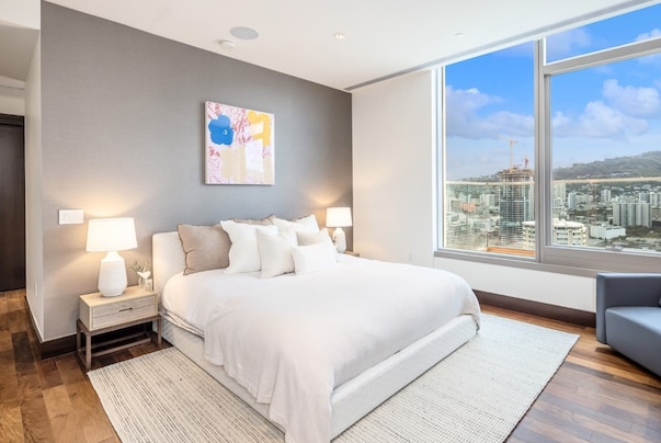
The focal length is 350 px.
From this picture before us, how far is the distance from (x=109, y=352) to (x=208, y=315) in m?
1.12

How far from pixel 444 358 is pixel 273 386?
149 centimetres

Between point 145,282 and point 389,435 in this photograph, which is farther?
point 145,282

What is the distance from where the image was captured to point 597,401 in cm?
219

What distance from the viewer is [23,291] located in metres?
4.82

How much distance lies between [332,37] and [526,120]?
2308mm

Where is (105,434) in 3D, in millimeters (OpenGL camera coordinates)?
(-1237, -1172, -1911)

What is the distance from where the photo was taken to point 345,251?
5197mm

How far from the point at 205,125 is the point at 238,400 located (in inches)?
107

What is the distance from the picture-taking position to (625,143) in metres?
3.42

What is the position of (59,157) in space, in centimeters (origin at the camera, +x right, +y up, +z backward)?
(-220, 52, -285)

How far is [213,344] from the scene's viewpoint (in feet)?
7.55

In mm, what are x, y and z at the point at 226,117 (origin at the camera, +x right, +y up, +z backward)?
(-1138, 1127, -3856)

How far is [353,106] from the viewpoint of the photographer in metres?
5.41

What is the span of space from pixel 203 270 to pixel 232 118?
68.5 inches

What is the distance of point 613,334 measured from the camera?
2.76 meters

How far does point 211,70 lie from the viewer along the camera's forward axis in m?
3.79

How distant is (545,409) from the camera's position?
212cm

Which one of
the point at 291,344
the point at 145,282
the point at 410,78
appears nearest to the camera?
the point at 291,344

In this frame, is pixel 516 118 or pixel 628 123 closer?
pixel 628 123

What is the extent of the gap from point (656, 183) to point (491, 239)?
5.14 feet

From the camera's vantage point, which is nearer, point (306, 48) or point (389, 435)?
point (389, 435)

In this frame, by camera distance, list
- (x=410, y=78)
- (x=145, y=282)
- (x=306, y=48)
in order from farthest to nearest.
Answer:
(x=410, y=78) > (x=306, y=48) > (x=145, y=282)
